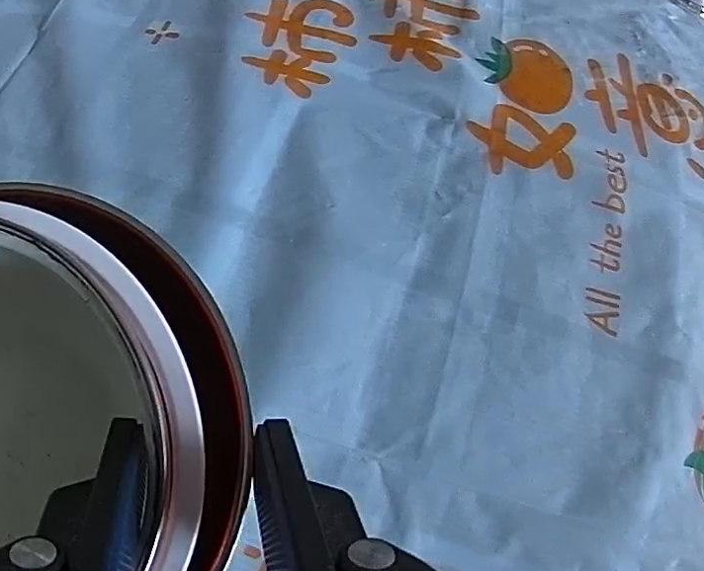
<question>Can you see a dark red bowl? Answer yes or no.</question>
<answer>yes</answer>
